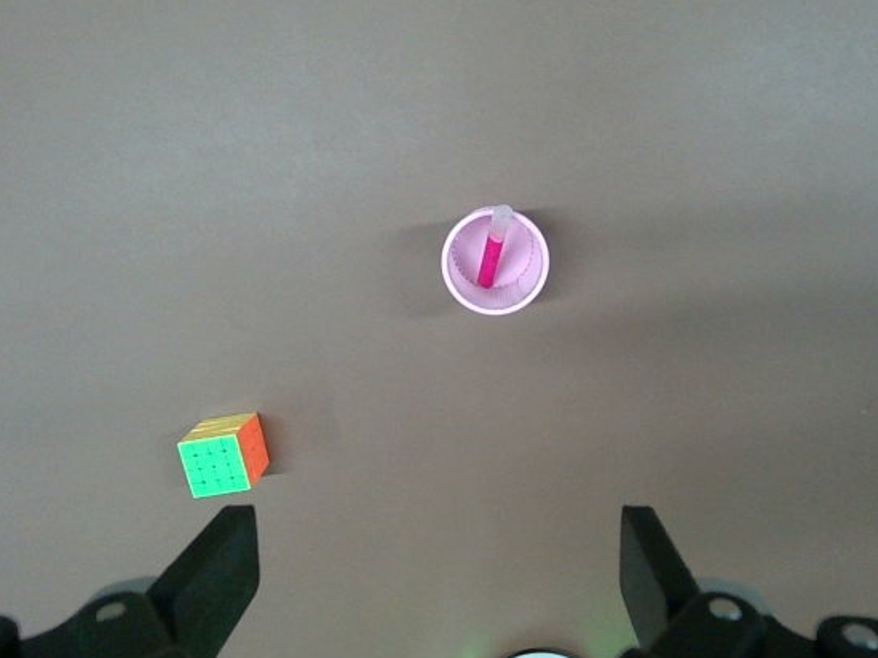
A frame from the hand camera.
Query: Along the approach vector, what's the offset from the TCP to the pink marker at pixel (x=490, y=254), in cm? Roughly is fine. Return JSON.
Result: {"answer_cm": 40}
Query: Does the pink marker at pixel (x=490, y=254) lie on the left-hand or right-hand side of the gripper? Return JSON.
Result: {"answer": "right"}
